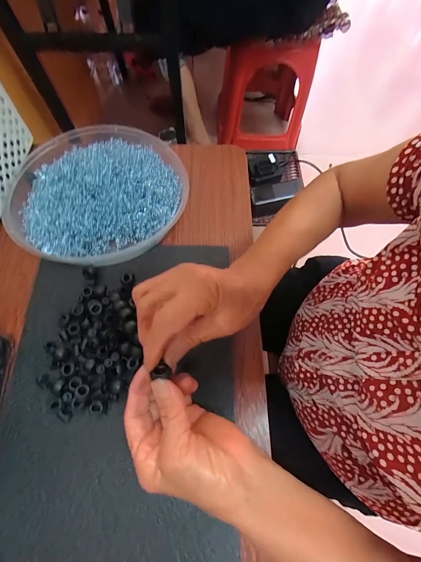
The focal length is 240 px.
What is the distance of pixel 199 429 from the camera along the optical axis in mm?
207

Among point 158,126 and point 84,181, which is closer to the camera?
point 84,181

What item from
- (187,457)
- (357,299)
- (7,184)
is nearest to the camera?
(187,457)

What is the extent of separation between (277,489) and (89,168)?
0.40 metres

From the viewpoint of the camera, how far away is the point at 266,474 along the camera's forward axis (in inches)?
7.29

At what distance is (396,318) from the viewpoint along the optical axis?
0.22 meters

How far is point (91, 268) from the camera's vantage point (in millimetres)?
303

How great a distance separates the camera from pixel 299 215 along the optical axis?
0.891ft

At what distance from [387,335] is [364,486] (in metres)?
0.19

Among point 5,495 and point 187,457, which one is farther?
point 5,495

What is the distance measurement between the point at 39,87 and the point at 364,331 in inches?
37.87

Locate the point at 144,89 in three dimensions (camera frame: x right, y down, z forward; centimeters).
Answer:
(-37.7, -107.9, 140.9)

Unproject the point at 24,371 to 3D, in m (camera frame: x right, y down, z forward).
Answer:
(-0.211, 0.103, 0.272)

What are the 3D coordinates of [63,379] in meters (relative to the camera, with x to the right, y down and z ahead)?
(-0.159, 0.107, 0.259)

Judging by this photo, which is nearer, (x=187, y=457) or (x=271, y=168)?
(x=187, y=457)

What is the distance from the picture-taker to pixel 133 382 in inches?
8.02

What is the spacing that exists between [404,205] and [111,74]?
169.1cm

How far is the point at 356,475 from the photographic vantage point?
278 millimetres

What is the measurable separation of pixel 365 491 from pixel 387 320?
0.21 metres

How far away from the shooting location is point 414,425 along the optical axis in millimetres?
186

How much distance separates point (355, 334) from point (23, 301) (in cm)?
40.5

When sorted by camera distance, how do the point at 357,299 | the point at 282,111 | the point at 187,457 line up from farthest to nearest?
the point at 282,111 > the point at 357,299 > the point at 187,457

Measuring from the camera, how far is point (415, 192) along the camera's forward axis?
0.21 metres
